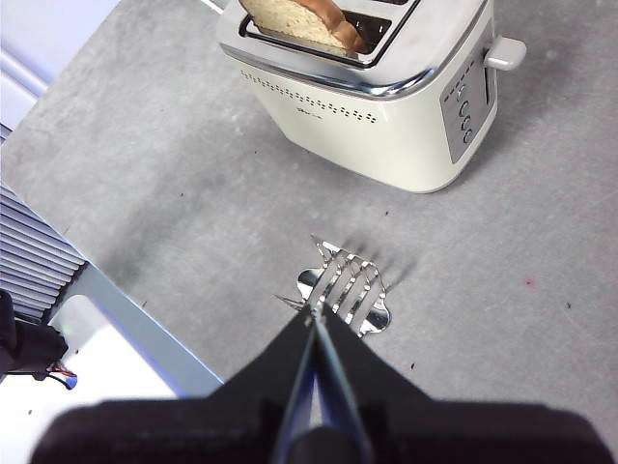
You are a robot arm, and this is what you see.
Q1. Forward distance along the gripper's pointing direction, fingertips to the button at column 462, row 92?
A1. 0.270 m

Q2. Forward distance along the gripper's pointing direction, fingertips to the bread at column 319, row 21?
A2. 0.268 m

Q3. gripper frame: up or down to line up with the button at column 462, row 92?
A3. up

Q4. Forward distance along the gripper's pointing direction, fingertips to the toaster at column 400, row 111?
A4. 0.243 m

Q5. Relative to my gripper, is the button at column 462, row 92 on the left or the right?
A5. right

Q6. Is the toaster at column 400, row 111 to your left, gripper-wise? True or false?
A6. false

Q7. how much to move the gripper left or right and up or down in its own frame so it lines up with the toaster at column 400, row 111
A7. 0.064 m right, then 0.036 m up

